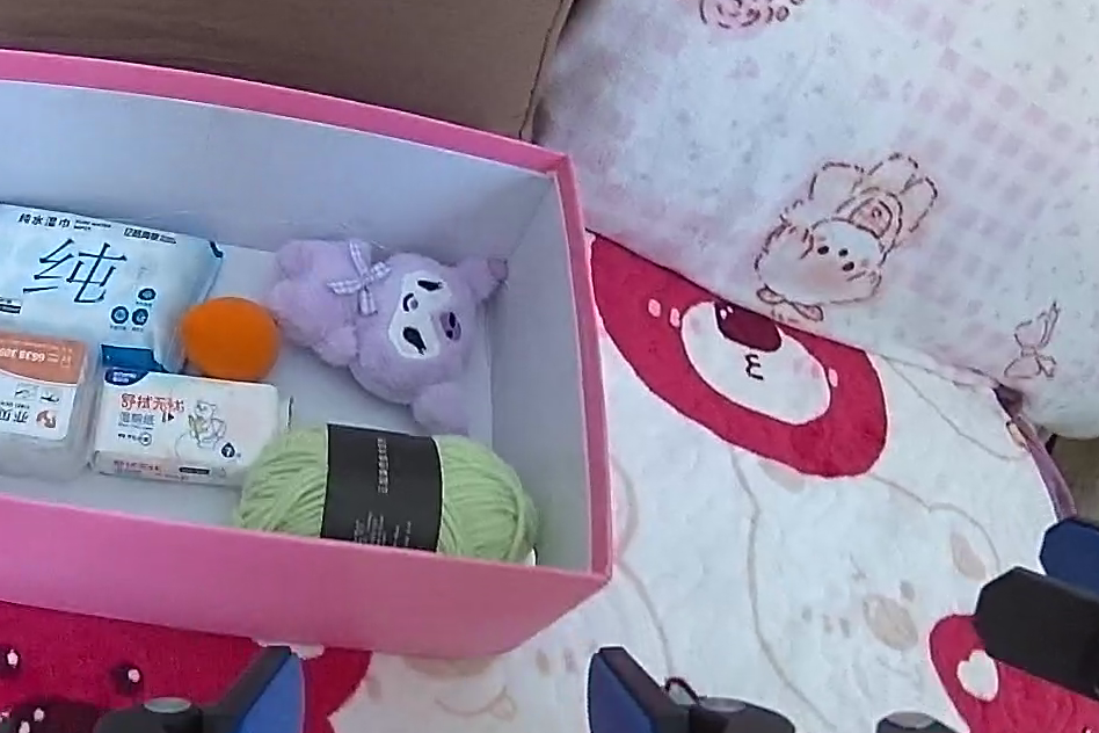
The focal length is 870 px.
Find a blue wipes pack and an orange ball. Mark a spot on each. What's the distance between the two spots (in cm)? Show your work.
Blue wipes pack: at (82, 271), depth ≈ 37.5 cm
Orange ball: at (230, 338), depth ≈ 36.8 cm
Gap across the image ≈ 8.3 cm
Depth gap = 37.5 - 36.8 = 0.7 cm
Total distance = √(gap across the image² + depth gap²) = √(8.3² + 0.7²) = 8.3 cm
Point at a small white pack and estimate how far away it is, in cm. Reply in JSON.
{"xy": [187, 434], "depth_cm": 35.4}
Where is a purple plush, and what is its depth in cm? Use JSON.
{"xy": [401, 318], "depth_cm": 39.3}
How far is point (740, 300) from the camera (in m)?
0.526
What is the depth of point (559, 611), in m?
0.310
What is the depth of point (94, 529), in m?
0.249
